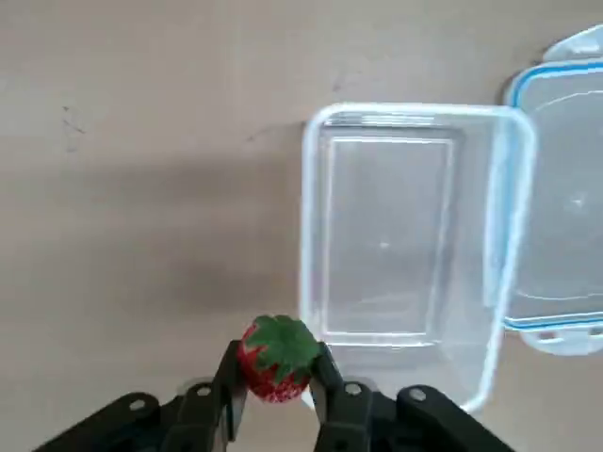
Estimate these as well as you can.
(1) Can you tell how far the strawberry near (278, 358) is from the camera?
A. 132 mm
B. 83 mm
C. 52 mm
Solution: A.
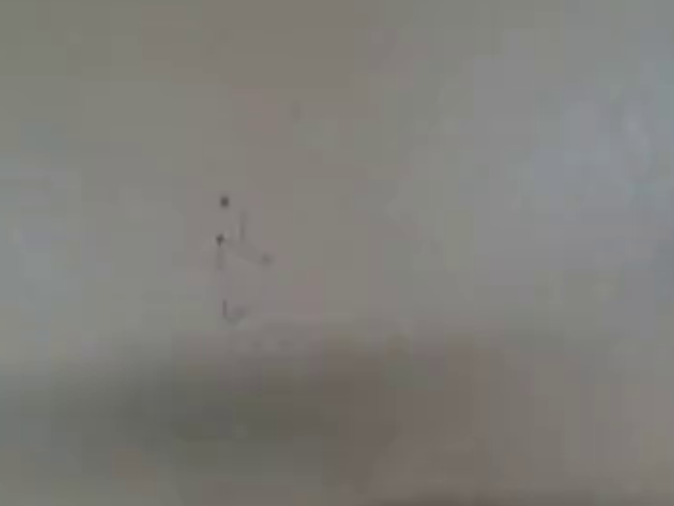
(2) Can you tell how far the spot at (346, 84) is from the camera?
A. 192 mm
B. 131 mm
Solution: A.
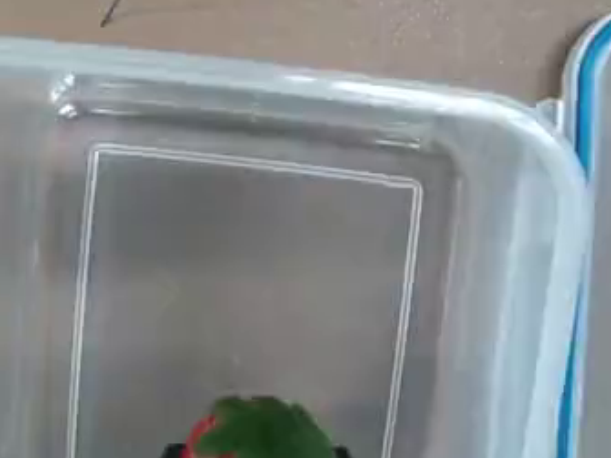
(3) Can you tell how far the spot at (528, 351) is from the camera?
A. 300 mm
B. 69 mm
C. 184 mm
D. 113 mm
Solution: C.
